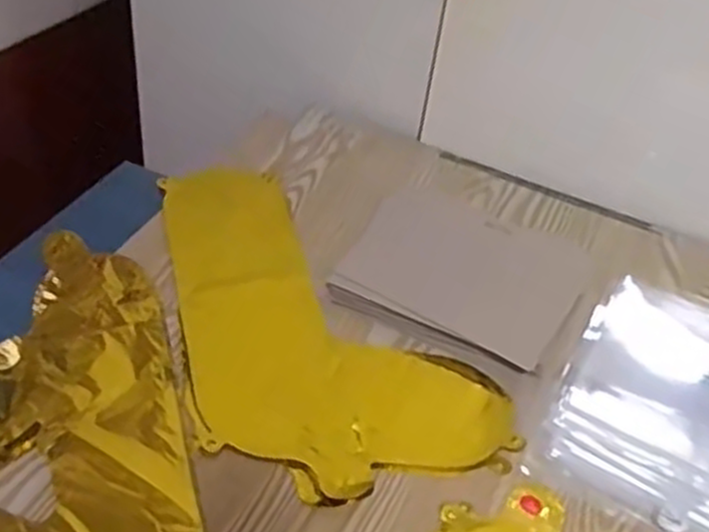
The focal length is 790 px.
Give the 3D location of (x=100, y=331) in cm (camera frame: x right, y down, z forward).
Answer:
(-21.7, 5.6, 65.1)

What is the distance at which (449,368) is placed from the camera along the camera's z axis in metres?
0.688

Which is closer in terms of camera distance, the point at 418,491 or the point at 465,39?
the point at 418,491

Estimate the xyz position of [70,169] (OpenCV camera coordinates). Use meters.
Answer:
(-0.423, -0.143, 1.127)

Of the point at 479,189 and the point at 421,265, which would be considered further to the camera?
the point at 479,189

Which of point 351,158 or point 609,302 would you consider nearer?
point 609,302

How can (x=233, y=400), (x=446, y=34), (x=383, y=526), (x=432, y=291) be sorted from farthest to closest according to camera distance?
(x=446, y=34)
(x=432, y=291)
(x=233, y=400)
(x=383, y=526)

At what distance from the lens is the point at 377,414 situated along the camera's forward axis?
639 mm

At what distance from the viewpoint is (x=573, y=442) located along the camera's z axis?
63.7 cm

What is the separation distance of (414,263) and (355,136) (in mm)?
229

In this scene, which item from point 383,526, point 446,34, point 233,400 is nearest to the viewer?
point 383,526

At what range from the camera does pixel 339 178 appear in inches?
34.40

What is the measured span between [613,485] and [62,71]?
0.877 m

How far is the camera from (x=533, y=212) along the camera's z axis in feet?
2.858

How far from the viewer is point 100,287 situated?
69.5 cm

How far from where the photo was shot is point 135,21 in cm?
110.2

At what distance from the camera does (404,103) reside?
0.938 meters

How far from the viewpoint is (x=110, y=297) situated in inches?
26.87

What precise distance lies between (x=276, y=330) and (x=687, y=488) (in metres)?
0.342

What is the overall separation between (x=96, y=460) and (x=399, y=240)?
0.372m

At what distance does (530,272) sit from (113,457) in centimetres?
42.9

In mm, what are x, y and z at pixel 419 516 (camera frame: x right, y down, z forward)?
(45, 179, 574)

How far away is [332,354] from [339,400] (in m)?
0.053
